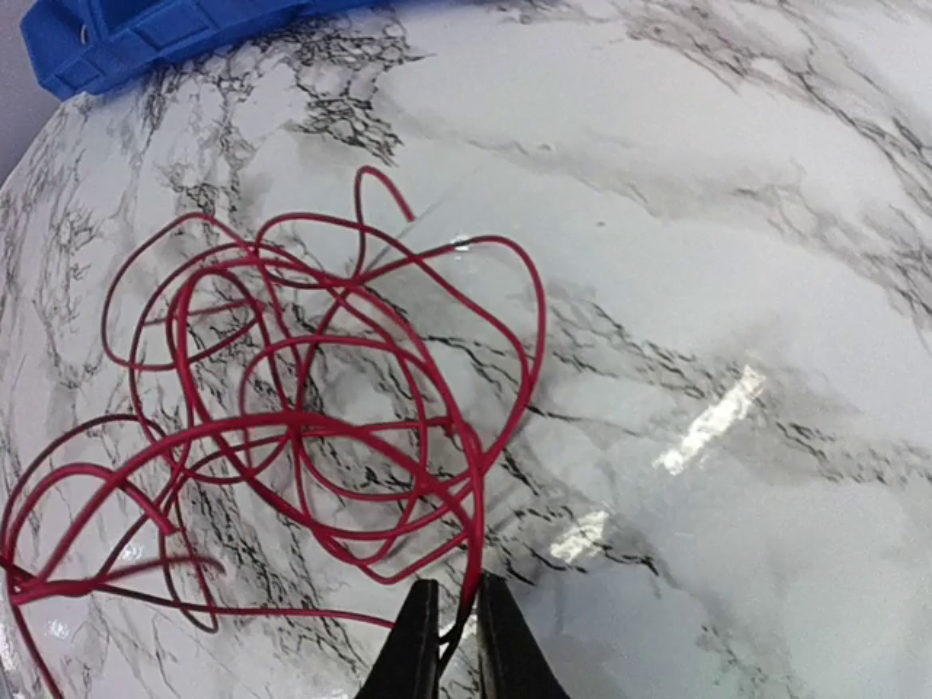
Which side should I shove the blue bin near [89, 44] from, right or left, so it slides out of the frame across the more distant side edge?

left

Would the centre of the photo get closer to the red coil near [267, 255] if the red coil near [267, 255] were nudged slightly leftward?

no

